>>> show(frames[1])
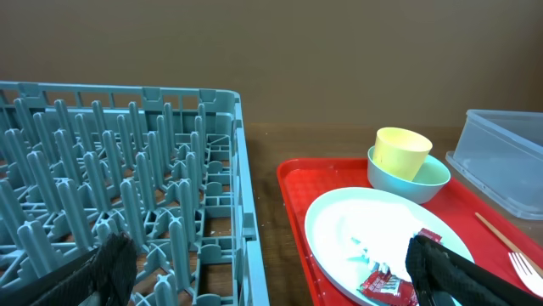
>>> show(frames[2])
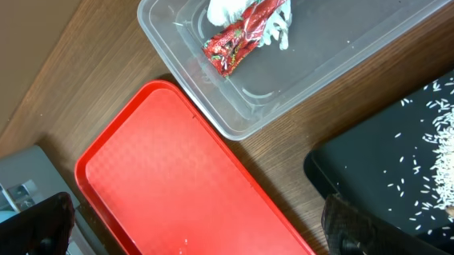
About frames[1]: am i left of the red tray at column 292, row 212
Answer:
yes
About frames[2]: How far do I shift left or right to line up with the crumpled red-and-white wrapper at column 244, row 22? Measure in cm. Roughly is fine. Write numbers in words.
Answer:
five centimetres to the right
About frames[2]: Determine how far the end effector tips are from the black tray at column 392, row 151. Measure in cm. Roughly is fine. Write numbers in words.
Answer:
thirty centimetres
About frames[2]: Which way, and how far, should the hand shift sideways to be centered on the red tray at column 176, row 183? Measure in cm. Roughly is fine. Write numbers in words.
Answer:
four centimetres to the left
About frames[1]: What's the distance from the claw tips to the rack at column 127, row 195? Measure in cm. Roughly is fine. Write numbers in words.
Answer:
twenty-one centimetres
